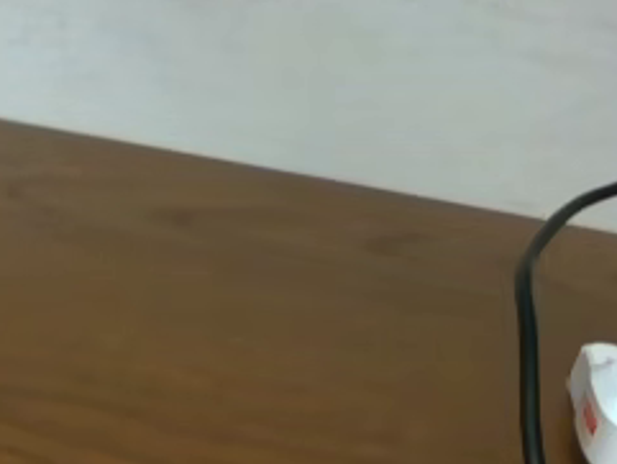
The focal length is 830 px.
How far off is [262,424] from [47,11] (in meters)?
0.38

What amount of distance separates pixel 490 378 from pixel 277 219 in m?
0.19

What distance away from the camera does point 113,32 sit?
0.60 m

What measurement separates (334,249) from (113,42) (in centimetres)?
22.8

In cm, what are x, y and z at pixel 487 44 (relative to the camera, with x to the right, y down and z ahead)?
(12.3, -12.7, 57.7)

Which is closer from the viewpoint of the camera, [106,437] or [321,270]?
[106,437]

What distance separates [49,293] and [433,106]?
30.3 cm

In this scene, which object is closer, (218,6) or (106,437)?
(106,437)

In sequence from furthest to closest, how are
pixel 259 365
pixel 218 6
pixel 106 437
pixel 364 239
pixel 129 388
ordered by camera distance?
pixel 218 6 → pixel 364 239 → pixel 259 365 → pixel 129 388 → pixel 106 437

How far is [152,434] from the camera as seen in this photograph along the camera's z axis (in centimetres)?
35.1

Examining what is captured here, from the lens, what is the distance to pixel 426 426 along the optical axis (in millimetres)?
379

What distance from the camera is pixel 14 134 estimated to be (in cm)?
62.0

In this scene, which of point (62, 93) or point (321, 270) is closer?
point (321, 270)

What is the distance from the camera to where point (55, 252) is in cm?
47.6

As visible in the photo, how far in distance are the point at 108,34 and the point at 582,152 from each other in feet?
1.15

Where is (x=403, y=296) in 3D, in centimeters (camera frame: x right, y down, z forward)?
(5.5, 3.8, 48.2)

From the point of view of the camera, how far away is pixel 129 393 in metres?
0.37

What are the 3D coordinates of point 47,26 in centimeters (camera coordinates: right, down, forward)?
(-18.5, -14.4, 60.8)

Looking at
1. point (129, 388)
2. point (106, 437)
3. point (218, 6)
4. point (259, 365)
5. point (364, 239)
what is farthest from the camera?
point (218, 6)

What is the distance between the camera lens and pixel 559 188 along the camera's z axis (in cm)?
61.5

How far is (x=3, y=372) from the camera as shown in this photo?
1.224 feet

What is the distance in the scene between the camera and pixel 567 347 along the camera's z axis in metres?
0.46

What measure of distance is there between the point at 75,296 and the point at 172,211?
120 millimetres
